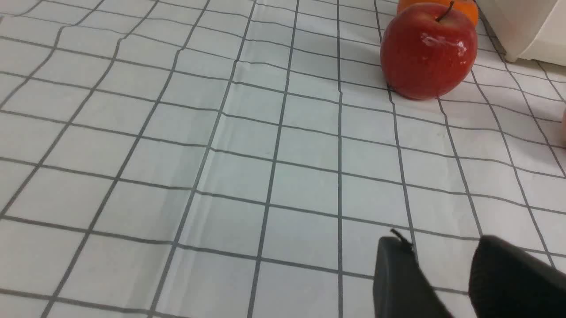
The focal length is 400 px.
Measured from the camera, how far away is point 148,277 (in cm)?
20.5

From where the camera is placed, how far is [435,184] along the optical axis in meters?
0.291

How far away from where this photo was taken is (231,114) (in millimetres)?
304

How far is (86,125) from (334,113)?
0.184 m

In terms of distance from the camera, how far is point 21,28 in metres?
0.330

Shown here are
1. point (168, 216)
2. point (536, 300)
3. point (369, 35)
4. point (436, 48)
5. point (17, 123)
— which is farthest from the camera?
point (369, 35)

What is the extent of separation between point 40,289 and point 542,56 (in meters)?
0.489

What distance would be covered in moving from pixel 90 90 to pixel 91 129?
0.139 ft

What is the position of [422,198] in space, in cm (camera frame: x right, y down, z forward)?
(9.6, 2.4, 27.8)

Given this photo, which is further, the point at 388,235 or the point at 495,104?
the point at 495,104

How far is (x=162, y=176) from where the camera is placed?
0.823ft

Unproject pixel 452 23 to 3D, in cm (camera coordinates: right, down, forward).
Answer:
(13.7, -11.6, 33.1)

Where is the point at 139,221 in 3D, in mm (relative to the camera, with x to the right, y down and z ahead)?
(-82, 33, 225)

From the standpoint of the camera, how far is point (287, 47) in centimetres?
38.6

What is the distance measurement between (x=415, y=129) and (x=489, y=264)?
0.799 feet

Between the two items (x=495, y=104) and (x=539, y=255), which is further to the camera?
(x=495, y=104)

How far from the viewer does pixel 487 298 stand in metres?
0.104

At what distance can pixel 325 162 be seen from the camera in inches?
11.26

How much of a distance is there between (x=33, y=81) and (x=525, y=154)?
389mm

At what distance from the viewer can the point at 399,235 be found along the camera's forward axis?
0.793ft

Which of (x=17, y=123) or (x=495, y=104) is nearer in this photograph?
(x=17, y=123)

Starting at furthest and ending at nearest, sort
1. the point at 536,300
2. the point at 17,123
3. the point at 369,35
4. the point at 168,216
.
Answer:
the point at 369,35 > the point at 17,123 > the point at 168,216 > the point at 536,300

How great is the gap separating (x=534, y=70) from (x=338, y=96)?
26.0cm
